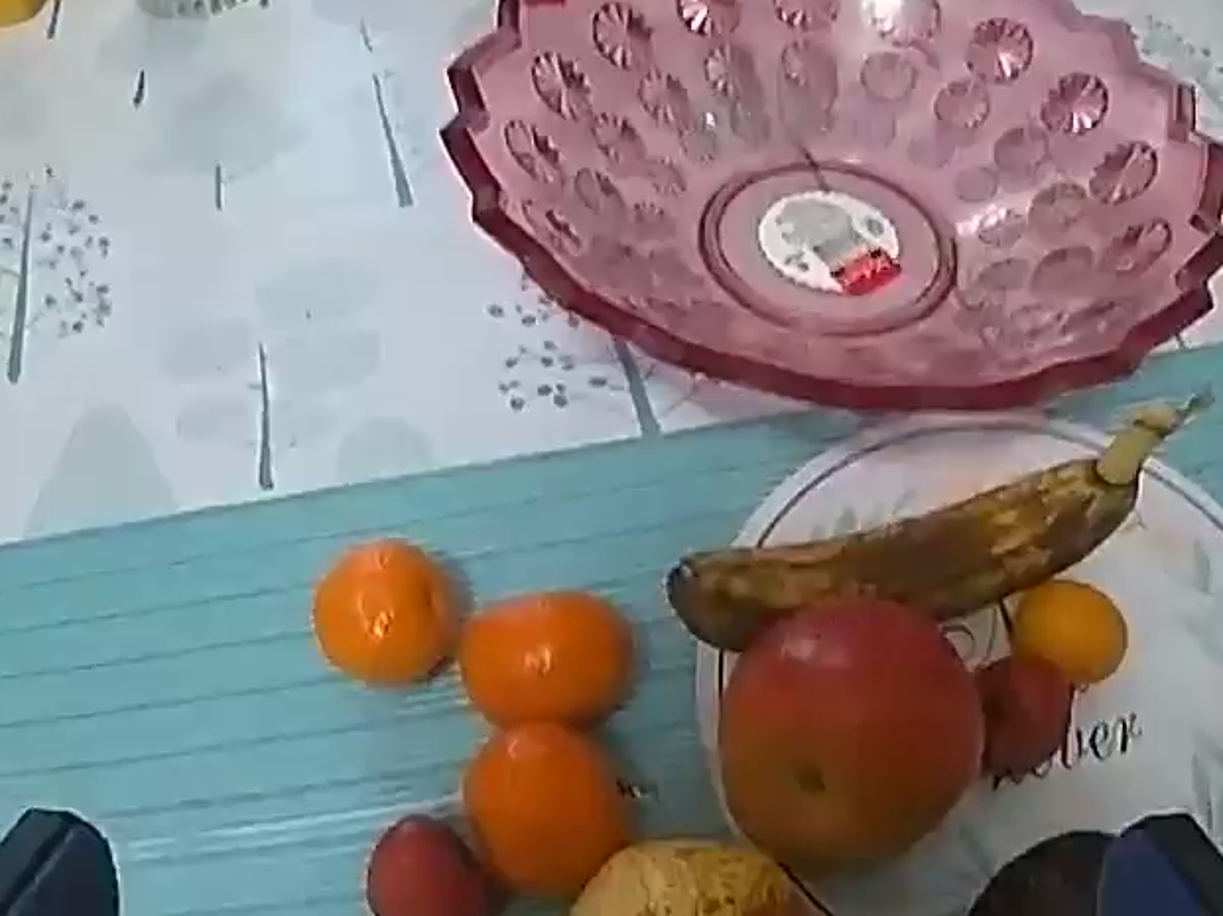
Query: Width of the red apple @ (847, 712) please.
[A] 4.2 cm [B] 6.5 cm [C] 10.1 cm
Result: B
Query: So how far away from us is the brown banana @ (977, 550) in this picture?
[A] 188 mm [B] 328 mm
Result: B
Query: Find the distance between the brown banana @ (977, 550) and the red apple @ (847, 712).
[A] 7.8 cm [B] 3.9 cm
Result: A
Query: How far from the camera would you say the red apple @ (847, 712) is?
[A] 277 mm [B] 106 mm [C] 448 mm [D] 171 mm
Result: A
